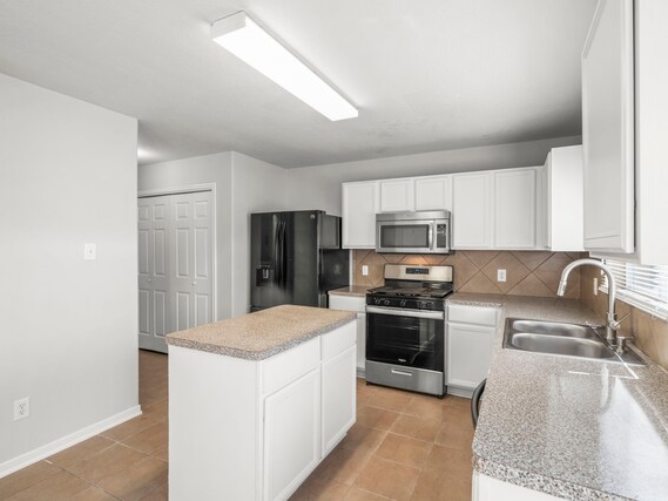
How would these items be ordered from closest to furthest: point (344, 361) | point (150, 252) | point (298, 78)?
1. point (298, 78)
2. point (344, 361)
3. point (150, 252)

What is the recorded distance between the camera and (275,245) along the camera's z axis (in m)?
3.90

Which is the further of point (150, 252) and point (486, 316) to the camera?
point (150, 252)

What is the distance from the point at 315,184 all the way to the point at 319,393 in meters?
3.02

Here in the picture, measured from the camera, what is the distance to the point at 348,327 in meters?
2.43

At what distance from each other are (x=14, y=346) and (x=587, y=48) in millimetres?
3273

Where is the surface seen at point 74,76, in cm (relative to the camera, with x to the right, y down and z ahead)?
(-160, -107, 223)

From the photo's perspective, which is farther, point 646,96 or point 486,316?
point 486,316

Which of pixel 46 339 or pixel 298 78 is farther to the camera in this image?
pixel 46 339

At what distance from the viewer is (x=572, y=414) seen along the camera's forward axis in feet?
3.42

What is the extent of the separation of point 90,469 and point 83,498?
29 cm

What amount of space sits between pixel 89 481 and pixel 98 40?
2.45 meters

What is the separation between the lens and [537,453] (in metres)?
0.85

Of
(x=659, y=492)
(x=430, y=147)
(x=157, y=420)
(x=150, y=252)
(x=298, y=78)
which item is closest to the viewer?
(x=659, y=492)

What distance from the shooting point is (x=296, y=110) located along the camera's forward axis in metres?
2.73

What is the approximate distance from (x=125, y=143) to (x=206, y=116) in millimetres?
686

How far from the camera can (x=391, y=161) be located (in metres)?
4.14

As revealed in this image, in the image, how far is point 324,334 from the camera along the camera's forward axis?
2128mm

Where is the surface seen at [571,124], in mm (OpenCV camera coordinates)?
(1995, -1055, 2980)

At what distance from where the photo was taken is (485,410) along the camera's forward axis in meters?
1.08

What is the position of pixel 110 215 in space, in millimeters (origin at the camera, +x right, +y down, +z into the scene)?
(-1717, -270, 2784)

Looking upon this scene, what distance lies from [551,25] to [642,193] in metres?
1.33

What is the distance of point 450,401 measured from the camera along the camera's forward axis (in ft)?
10.4
